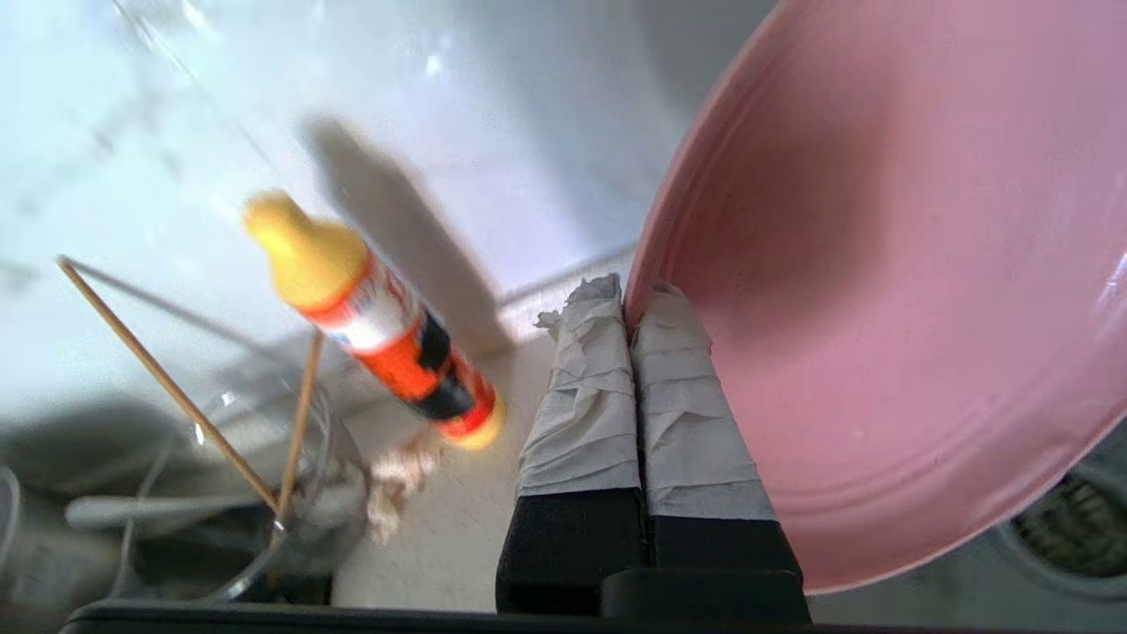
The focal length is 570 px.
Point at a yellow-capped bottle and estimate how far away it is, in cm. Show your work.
Pixel: (335, 280)
Edges: (346, 350), (401, 284)
Apparent size = √((401 - 346)² + (350 - 284)²) = 86 px
Real size ≈ 5.1 cm
Depth = focal length × real size / apparent size = 570 × 5.1 / 86 = 33.8 cm
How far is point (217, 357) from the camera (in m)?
0.460
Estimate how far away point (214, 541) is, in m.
0.436
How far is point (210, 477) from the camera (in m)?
0.518
